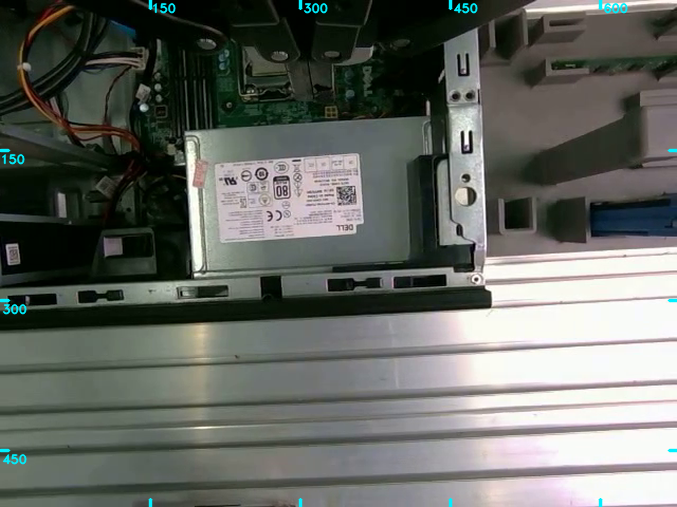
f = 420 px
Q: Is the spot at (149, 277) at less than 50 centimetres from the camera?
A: yes
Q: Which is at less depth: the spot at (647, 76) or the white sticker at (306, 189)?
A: white sticker at (306, 189)
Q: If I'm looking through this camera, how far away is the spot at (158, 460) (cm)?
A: 39.3
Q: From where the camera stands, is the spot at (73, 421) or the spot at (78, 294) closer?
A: spot at (78, 294)
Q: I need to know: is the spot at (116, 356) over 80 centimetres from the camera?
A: no
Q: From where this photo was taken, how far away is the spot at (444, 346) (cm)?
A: 38.3
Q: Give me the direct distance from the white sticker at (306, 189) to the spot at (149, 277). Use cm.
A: 9.6
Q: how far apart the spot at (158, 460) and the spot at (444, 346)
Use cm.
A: 29.0
